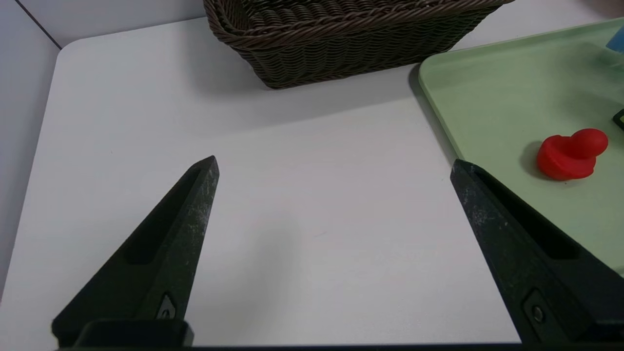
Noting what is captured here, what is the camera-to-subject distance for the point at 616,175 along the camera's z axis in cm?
29.1

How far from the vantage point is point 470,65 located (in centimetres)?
36.6

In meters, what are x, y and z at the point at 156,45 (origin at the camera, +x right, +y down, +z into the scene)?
(-0.204, -0.174, 0.410)

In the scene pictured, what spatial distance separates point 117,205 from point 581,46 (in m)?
0.547

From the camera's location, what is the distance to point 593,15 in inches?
15.79

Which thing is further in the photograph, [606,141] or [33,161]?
[33,161]

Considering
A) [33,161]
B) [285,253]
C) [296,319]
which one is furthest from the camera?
[33,161]

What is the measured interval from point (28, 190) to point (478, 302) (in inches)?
16.95

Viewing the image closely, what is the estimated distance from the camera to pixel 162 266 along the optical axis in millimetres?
71

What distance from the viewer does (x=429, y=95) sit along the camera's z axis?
33.5 centimetres

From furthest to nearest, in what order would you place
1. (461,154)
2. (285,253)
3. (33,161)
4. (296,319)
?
(33,161), (461,154), (285,253), (296,319)

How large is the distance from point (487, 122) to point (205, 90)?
1.029 ft

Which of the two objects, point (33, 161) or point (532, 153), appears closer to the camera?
point (532, 153)

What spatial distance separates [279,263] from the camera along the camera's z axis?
0.879ft

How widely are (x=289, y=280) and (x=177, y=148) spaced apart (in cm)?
18.2

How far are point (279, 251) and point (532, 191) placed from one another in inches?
9.35

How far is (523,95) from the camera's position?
1.121ft

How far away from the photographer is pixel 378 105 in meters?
0.346

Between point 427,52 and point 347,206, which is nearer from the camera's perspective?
point 347,206

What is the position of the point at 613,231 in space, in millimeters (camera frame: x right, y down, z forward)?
(258, 46, 266)

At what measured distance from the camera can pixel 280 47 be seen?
11.08 inches

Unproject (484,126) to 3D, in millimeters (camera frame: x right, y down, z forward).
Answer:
(180, -53, 324)

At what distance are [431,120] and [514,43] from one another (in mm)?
157
